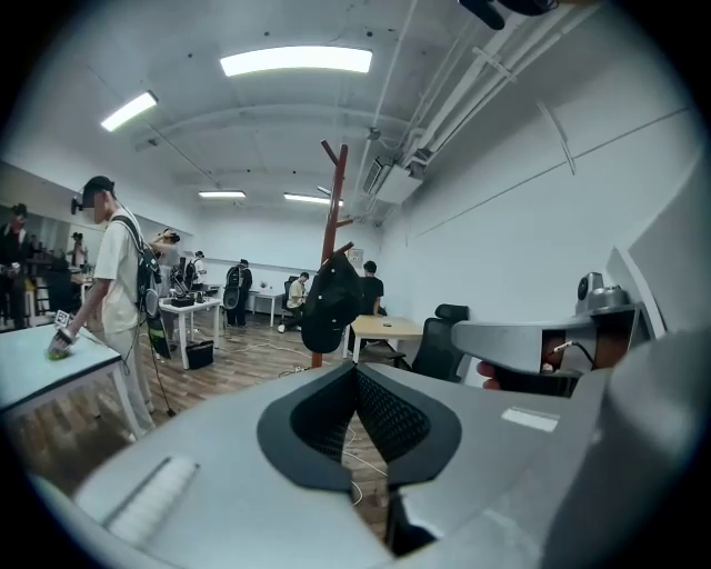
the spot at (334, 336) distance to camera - 0.46 m.
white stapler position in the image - No white stapler visible.
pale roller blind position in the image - No pale roller blind in view.
